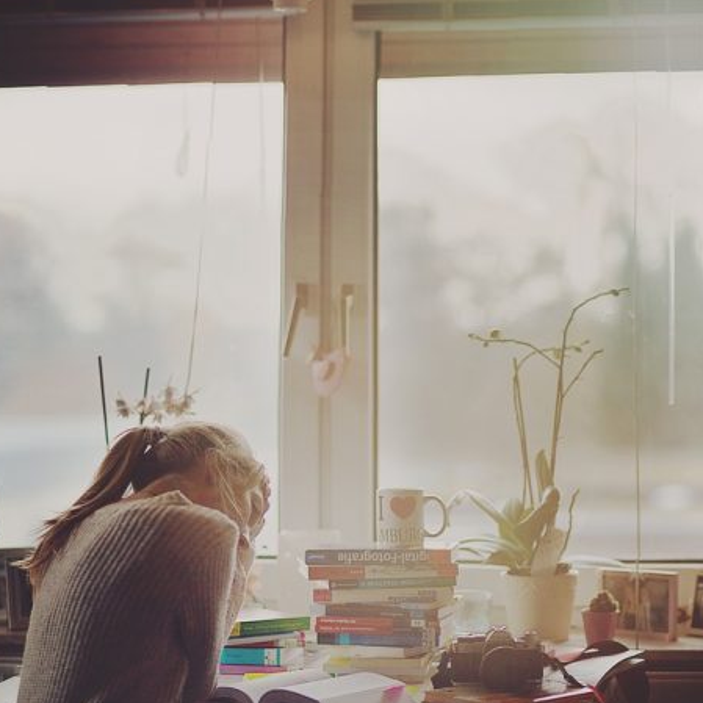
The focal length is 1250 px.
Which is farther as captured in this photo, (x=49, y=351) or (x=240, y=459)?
(x=49, y=351)

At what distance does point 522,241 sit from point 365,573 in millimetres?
928

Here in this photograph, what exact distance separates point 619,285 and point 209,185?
993 millimetres

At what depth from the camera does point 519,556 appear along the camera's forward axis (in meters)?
2.61

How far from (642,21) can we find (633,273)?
22.9 inches

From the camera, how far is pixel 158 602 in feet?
5.89

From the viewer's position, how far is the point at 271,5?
2907 mm

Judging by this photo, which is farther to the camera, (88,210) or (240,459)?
(88,210)

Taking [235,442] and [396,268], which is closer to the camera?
[235,442]

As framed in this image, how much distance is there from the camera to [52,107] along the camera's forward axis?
9.90 ft

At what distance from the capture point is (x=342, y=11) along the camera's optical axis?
2953 mm

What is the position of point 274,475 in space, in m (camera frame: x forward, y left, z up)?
(2.96, 0.18, -0.29)

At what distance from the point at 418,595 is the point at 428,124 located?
45.2 inches

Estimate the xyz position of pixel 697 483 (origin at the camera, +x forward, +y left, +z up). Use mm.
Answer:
(2860, -785, -298)

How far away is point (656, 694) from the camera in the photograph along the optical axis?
8.63 feet

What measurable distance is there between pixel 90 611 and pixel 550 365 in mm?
1438

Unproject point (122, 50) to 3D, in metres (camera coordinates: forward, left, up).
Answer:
(3.00, 0.55, 0.73)

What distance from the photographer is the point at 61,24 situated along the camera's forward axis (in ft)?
9.88

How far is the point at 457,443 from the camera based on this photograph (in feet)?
9.61

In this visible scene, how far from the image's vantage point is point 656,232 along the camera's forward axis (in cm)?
286

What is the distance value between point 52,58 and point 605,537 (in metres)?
1.74
